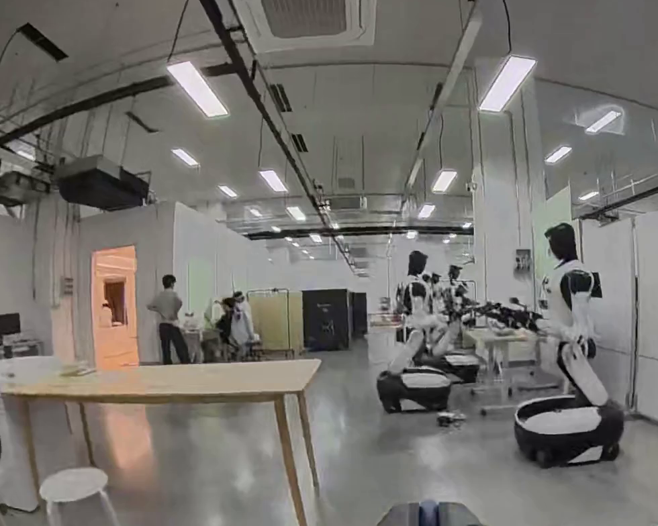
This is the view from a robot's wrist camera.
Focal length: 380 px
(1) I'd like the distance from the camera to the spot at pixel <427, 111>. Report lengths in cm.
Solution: Maybe 707.7 cm.
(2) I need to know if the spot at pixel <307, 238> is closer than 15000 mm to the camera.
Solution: Yes
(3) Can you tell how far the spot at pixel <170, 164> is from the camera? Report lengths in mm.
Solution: Close to 7709 mm.
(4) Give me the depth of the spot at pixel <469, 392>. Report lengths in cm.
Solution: I'd say 387.9 cm.
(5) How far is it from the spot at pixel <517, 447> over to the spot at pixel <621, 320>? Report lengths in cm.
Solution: I get 158.7 cm.
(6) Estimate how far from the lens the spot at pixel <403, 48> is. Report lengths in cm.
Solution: Somewhere near 546.1 cm.
